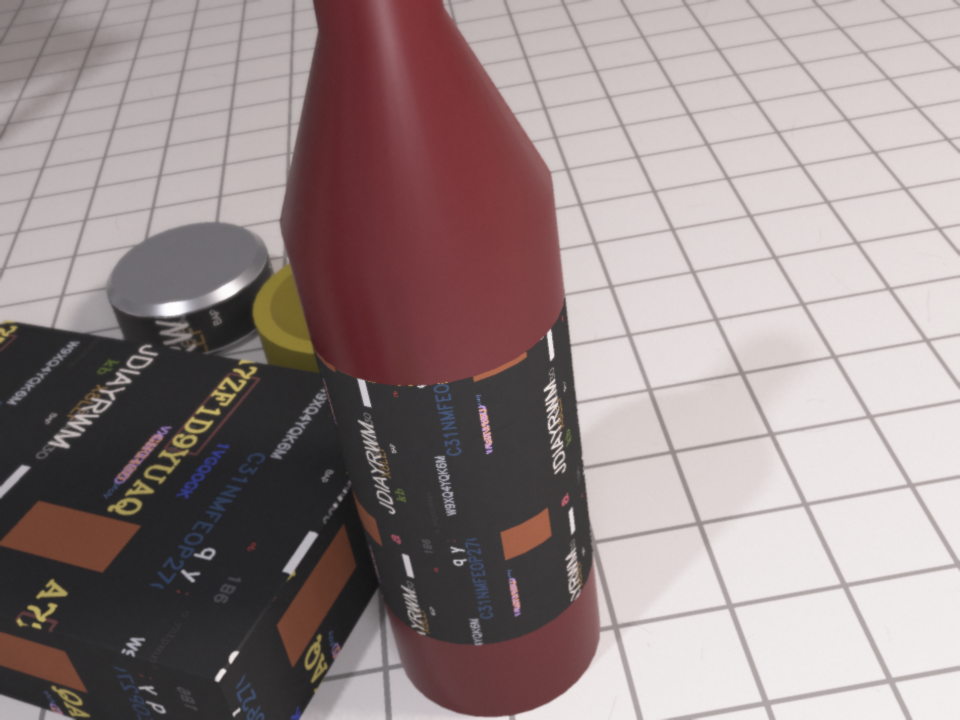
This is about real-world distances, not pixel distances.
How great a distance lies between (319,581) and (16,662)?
112 mm

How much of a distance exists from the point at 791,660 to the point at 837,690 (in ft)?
0.061

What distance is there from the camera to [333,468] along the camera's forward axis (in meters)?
0.431

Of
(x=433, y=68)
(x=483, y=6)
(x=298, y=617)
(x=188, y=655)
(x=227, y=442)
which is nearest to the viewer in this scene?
(x=433, y=68)

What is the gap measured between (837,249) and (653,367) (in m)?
0.131

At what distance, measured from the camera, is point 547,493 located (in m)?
0.352

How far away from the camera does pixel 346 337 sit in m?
0.311

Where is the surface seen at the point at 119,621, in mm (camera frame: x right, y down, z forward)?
(-119, 87, 386)

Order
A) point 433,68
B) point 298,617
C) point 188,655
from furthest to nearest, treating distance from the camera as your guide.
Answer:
1. point 298,617
2. point 188,655
3. point 433,68

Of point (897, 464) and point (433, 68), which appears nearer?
point (433, 68)

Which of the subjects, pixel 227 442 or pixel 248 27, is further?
pixel 248 27

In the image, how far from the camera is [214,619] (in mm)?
381

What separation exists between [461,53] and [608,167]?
41.7 cm

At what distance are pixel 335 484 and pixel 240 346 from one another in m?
0.197

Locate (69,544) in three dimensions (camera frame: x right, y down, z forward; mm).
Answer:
(-147, 66, 418)

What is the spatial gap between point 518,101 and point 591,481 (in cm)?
37.0

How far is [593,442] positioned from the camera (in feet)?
1.665

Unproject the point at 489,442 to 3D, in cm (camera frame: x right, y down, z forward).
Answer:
(0.3, 2.3, 32.8)

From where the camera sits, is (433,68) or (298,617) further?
(298,617)

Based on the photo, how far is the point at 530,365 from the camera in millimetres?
322

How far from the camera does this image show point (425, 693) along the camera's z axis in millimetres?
412

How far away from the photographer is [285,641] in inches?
15.60

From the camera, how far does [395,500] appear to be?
1.135ft
